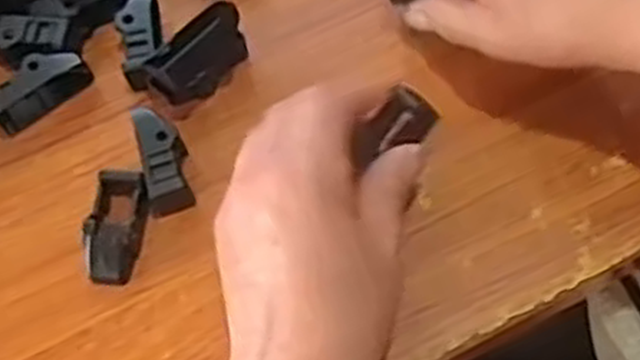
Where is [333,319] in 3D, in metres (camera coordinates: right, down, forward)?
(0.005, 0.051, 0.340)

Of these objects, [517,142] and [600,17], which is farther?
[517,142]

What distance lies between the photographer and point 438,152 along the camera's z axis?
1.405ft

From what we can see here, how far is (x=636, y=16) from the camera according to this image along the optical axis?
355mm

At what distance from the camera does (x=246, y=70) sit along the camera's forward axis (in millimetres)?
463

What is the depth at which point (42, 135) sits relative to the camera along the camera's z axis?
1.503 ft

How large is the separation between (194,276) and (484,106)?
0.16 meters

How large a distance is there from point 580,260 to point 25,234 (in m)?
0.26

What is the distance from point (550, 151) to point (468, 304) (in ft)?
0.28

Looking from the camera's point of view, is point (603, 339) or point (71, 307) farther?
point (603, 339)

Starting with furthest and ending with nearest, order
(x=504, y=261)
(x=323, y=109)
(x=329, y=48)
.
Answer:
1. (x=329, y=48)
2. (x=504, y=261)
3. (x=323, y=109)

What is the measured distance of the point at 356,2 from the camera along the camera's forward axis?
47.5cm

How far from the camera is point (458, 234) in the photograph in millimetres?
413

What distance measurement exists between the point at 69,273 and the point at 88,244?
0.02 m

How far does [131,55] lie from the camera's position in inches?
17.61

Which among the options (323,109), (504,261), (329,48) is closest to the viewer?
(323,109)

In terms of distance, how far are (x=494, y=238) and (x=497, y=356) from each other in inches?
11.89

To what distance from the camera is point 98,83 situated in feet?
1.52

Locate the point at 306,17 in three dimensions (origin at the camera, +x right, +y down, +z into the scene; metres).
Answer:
(-0.007, -0.084, 0.476)

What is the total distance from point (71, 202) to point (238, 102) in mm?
93

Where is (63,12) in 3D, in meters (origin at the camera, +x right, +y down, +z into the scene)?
(-0.127, -0.083, 0.462)

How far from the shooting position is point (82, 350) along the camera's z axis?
1.348ft

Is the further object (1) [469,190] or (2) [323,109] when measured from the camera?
(1) [469,190]
